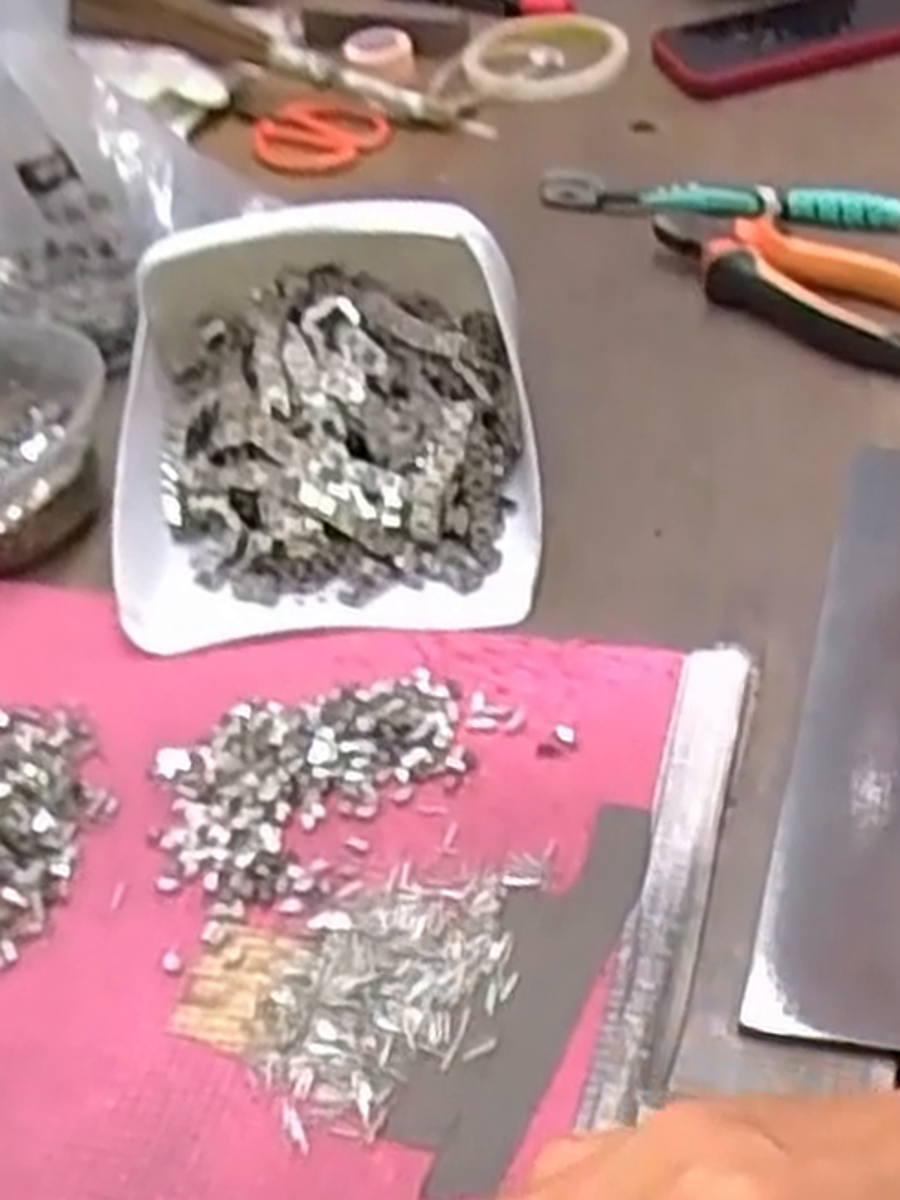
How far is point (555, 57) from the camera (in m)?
0.85
